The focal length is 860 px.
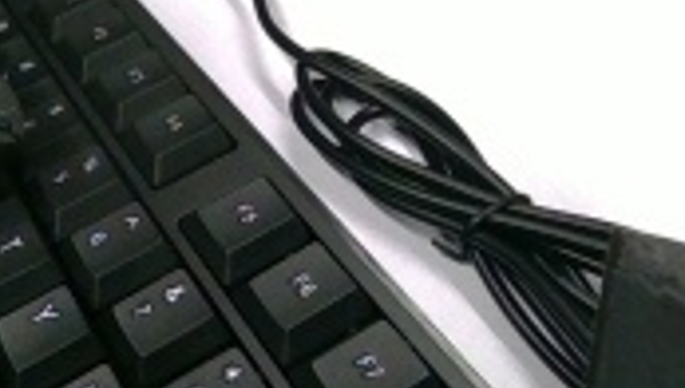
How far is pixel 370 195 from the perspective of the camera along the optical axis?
18.5 cm

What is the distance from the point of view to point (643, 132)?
0.195 m

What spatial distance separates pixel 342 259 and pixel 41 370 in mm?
54

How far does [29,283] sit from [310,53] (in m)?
0.084

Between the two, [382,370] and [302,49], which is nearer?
[382,370]

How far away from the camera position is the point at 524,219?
0.164 metres

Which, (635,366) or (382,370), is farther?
(382,370)

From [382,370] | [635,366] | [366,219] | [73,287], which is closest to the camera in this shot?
[635,366]

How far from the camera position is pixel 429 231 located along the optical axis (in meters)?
0.178

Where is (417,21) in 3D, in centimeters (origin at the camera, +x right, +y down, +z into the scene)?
(1.8, -4.3, 22.4)

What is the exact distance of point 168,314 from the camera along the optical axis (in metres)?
0.142

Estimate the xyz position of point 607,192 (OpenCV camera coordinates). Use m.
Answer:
(0.052, 0.000, 0.184)

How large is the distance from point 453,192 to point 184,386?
0.066 m

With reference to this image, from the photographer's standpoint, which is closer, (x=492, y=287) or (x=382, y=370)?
(x=382, y=370)

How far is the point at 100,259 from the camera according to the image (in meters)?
0.150

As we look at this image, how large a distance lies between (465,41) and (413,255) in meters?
0.067

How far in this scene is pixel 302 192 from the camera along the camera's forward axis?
0.161 m

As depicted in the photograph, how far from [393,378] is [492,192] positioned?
0.171ft

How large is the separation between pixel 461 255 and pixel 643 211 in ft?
0.123

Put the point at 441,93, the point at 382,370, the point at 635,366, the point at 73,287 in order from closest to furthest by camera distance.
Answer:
the point at 635,366
the point at 382,370
the point at 73,287
the point at 441,93

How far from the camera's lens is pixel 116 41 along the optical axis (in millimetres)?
190

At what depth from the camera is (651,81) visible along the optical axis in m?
0.205

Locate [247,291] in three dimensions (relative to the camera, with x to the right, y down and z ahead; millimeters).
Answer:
(-16, 16, 145)
